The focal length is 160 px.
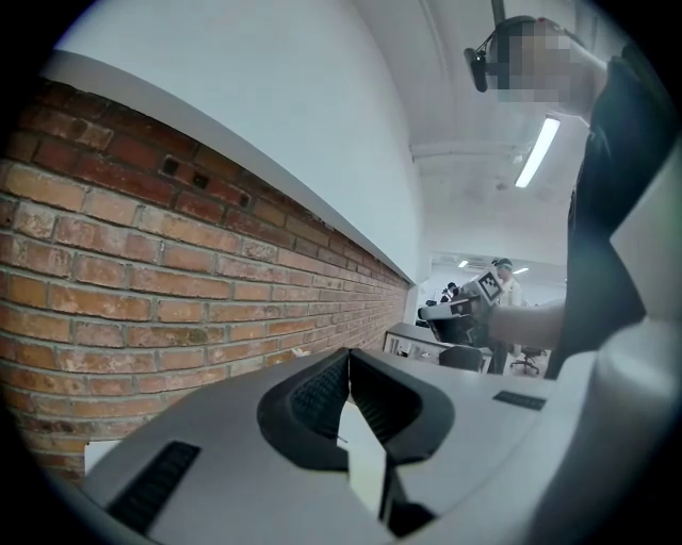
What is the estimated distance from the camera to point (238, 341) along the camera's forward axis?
38.2cm

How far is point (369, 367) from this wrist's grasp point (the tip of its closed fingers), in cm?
2.6

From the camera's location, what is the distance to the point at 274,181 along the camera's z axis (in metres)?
0.356

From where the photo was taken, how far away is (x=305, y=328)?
2.044ft

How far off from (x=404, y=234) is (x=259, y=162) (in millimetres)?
1320

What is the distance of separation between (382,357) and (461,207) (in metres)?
3.646

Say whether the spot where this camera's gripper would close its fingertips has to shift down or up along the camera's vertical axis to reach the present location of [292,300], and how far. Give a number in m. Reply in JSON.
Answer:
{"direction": "down", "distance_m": 0.051}

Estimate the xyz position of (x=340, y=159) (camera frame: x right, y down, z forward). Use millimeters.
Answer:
(-13, -362, 455)

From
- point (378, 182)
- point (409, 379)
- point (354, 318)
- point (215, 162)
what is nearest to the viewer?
point (409, 379)

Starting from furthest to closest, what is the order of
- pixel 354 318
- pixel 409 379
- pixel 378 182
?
pixel 354 318 → pixel 378 182 → pixel 409 379

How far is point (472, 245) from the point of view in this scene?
99.33 inches

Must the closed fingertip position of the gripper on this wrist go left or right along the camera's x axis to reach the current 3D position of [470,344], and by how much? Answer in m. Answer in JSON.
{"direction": "right", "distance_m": 0.258}

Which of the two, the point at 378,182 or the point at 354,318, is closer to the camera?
the point at 378,182

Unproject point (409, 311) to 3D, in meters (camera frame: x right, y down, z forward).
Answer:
(1.265, 0.772, 2.940)

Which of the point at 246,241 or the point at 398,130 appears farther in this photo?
the point at 398,130

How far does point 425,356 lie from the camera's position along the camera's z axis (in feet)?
9.795

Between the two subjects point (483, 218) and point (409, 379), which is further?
point (483, 218)

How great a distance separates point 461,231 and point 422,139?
6.113ft

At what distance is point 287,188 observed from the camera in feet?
1.277

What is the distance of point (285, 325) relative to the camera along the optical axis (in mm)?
529

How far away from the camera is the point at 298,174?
333mm

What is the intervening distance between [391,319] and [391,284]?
569 millimetres

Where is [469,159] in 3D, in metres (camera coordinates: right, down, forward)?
(1.423, -1.286, 1.330)

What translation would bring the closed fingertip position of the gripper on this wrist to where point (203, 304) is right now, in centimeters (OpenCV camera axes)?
(-33.9, 2.5, 19.2)

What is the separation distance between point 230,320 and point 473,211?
375.1 cm

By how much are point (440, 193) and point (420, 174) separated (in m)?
0.660

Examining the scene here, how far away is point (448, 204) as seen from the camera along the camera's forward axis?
2.750m
